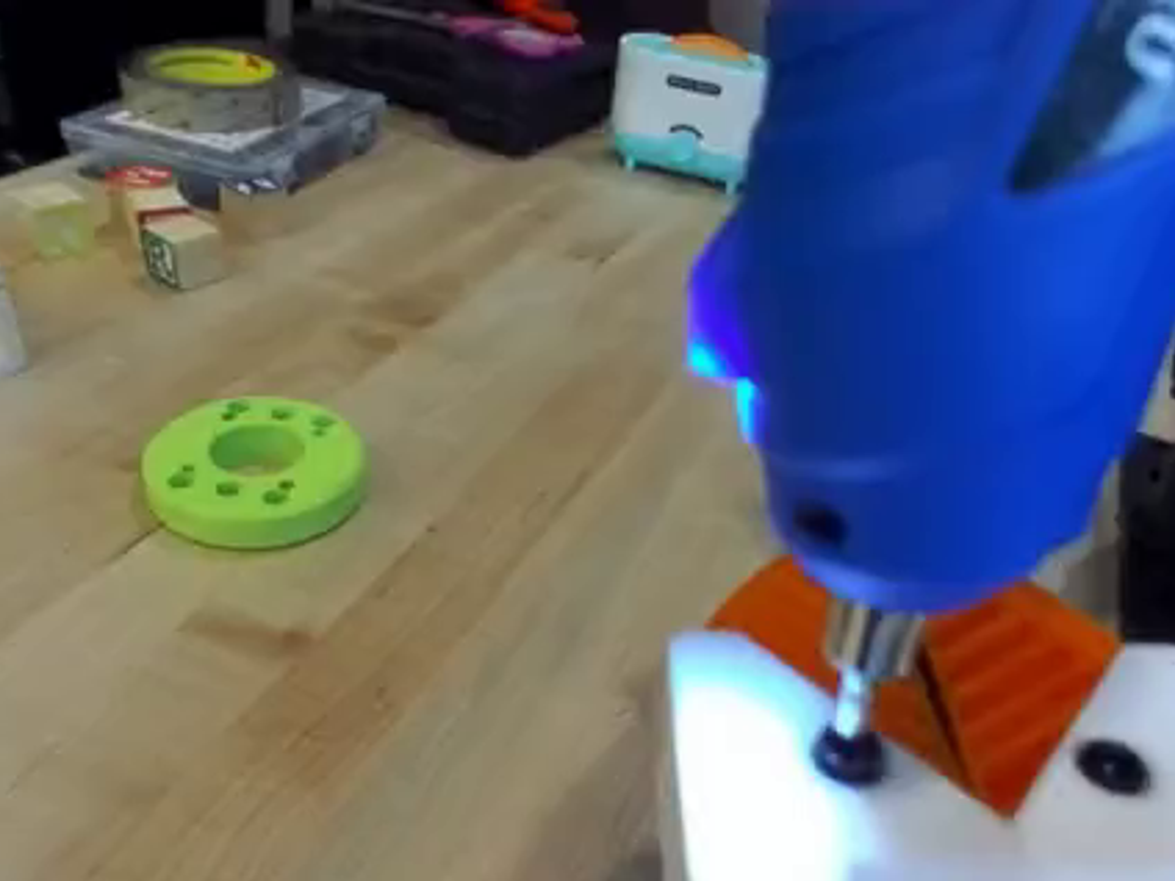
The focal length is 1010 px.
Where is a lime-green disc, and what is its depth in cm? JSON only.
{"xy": [253, 469], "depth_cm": 43.8}
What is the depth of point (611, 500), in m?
0.46
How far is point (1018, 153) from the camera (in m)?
0.08
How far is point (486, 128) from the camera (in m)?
0.79
